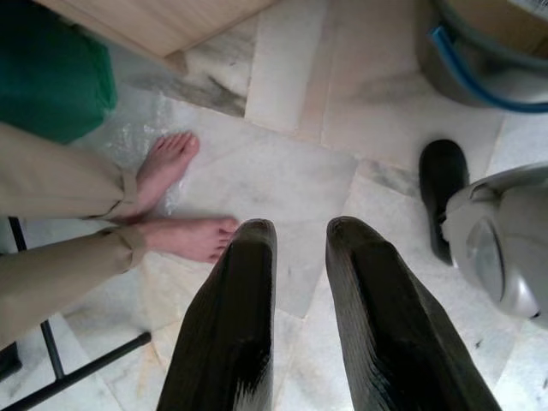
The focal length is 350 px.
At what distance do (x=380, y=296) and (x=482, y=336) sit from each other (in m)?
0.66

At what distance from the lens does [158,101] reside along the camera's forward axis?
74.0 cm

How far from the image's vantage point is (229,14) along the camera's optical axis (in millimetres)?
593

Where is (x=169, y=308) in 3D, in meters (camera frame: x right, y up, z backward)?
(-0.242, -0.238, -0.783)

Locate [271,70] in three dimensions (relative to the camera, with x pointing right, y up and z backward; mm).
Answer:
(-8, 252, -648)

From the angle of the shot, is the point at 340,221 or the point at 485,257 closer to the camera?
the point at 340,221

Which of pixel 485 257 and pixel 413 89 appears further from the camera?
pixel 413 89

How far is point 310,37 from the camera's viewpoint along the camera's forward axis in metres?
0.62

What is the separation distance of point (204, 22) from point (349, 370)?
63.2 cm

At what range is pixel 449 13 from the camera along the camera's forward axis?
32.5 centimetres

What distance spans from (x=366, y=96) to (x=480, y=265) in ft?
1.26

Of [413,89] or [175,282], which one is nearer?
[413,89]

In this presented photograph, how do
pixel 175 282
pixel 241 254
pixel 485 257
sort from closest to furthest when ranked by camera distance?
pixel 241 254
pixel 485 257
pixel 175 282

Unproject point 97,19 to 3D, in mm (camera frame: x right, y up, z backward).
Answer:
(-236, 246, -455)

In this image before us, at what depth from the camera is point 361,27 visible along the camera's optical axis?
599 mm

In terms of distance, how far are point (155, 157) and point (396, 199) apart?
1.631 feet

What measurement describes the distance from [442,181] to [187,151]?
1.603ft

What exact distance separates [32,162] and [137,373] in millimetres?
634

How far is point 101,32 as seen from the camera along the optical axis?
485mm

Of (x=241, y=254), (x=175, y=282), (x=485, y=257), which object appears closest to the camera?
(x=241, y=254)

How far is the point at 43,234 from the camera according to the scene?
2.637ft

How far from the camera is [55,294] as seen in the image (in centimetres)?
45.8

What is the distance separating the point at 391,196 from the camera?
24.12 inches
